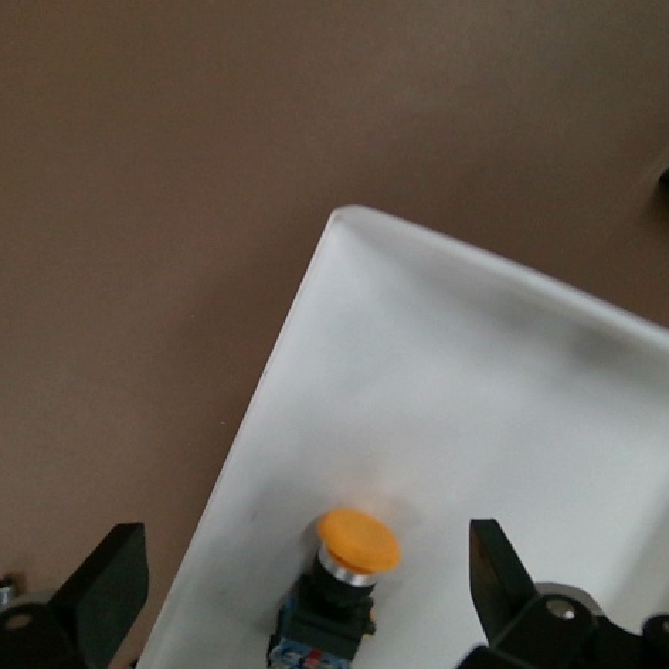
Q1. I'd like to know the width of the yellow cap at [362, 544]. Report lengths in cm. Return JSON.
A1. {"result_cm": 2.8}

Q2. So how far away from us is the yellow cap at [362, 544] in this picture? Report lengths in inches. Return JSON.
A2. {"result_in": 10.6}

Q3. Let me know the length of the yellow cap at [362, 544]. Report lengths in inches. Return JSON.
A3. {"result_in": 1.7}

